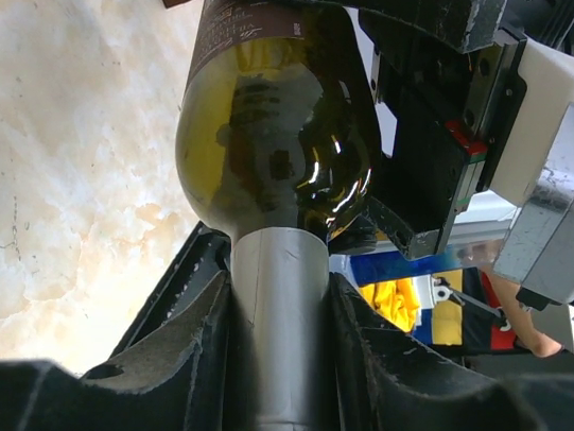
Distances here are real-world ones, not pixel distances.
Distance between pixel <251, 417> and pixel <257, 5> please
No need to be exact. 142 mm
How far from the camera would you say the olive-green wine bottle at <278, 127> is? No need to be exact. 139 mm
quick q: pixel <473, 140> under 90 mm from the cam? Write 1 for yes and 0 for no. 0
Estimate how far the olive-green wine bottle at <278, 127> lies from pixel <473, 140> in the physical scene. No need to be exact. 75 mm
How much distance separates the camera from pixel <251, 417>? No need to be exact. 96 mm
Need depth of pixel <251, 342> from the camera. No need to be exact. 108 mm
